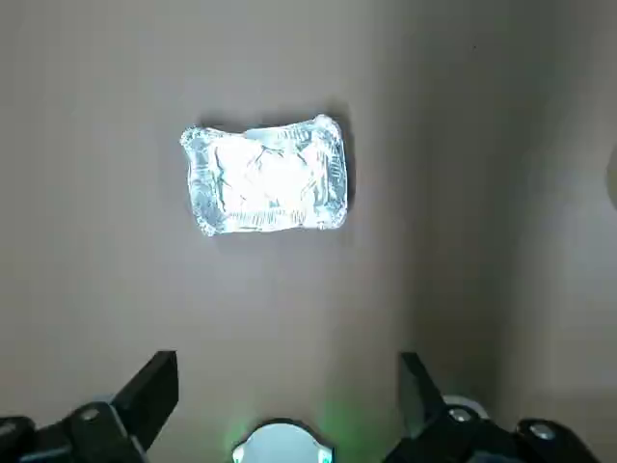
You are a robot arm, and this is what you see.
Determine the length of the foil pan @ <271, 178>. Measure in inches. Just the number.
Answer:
9.0
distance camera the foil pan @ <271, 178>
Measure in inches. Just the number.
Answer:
21.9
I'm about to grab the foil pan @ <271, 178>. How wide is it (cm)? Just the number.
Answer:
14.6
